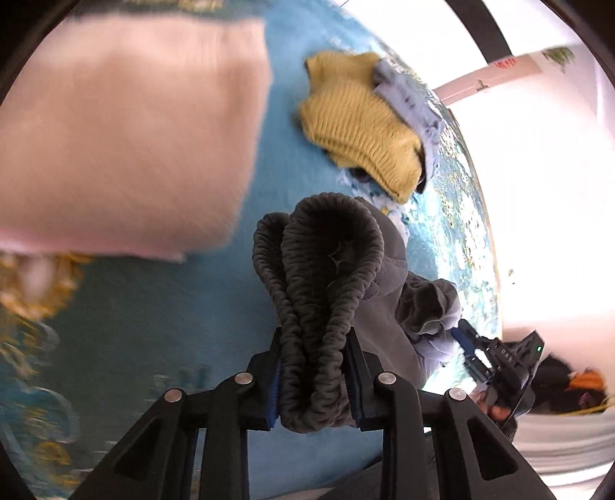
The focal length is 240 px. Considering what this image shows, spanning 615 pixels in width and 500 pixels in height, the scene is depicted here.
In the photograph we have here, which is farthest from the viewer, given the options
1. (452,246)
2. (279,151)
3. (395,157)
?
(452,246)

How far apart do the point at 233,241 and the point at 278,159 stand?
129 millimetres

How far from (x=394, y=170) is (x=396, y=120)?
0.335 ft

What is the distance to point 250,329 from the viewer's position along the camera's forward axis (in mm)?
225

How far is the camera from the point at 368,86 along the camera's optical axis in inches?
12.83

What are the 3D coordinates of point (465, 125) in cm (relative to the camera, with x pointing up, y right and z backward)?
(131.9, 146.9, -154.3)

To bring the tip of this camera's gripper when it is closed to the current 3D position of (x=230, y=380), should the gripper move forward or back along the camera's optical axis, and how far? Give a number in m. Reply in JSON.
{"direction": "back", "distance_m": 0.056}

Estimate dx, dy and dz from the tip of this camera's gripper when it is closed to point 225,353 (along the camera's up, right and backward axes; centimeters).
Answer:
(-4.8, -7.9, -7.4)

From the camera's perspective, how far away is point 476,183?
3.748 feet

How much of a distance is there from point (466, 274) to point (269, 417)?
814mm

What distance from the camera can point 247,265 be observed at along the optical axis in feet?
0.77

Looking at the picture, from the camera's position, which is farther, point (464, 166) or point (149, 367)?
point (464, 166)

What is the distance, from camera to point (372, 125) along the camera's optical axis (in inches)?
12.90

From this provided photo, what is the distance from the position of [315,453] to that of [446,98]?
2774 millimetres

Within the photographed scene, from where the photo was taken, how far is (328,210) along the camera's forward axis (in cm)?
11.6

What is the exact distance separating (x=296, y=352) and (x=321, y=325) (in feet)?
0.06

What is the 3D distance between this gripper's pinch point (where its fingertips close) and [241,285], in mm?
118

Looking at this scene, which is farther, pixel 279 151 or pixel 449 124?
pixel 449 124

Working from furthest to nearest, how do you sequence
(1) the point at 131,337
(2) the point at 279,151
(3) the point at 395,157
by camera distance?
(3) the point at 395,157, (2) the point at 279,151, (1) the point at 131,337

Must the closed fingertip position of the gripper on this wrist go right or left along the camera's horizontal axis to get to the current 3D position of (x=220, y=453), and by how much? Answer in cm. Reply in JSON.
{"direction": "left", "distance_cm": 2.3}

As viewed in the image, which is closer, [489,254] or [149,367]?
[149,367]

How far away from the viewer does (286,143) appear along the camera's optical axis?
0.950ft

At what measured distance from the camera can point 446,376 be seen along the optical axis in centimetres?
47.9

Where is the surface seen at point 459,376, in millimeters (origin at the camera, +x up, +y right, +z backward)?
(-321, 441, -530)

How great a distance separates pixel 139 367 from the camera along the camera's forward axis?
153 millimetres

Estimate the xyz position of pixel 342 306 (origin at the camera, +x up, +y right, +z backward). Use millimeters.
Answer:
(-18, 15, -102)

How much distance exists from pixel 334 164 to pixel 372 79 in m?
0.21
